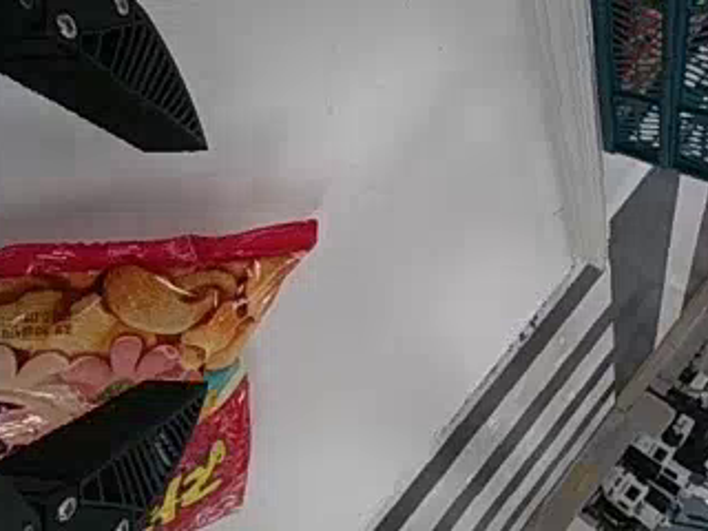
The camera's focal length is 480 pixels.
What is the direct line distance between the surface at 609,421 and the surface at 448,410?
=> The distance is about 627 centimeters.
What's the range from the camera to the surface at 556,465?
=> It's 502 centimeters away.
I need to know if the surface at 609,421 is closer than 1100 centimeters to the camera. (Y/N)
=> Y
Give me the range from the camera to the surface at 678,76.
=> Depth: 38 centimeters.
Who's closer to the camera, the surface at 448,410 or the surface at 638,29?
=> It's the surface at 638,29.
Which one is farther, camera-wise: the surface at 693,332 or the surface at 518,421?
=> It would be the surface at 693,332.
